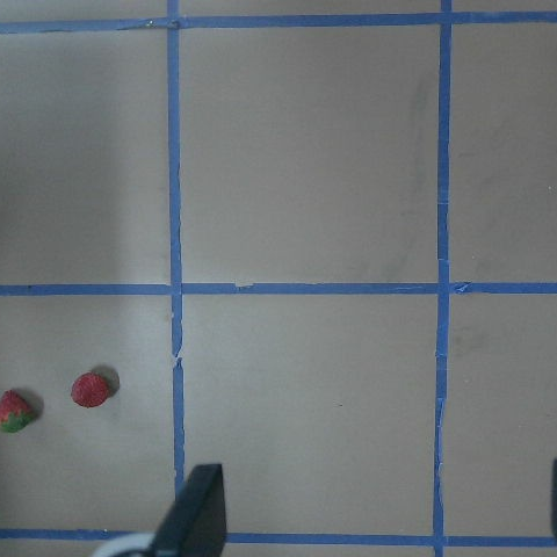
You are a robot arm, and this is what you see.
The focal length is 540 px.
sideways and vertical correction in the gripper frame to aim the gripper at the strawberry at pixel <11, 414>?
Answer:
31.2 cm left and 9.5 cm down
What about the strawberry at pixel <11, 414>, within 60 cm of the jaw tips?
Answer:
yep
